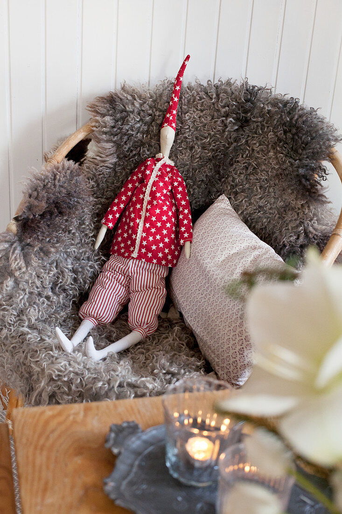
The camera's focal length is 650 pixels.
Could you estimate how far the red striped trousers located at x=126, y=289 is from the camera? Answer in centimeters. 125.0
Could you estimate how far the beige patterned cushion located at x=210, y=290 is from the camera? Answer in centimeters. 113.6
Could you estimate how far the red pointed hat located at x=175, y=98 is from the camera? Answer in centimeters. 123.6
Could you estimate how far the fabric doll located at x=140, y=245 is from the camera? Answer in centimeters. 123.5
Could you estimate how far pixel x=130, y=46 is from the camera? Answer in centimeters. 131.0
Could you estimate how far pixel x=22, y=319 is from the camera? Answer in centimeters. 112.7
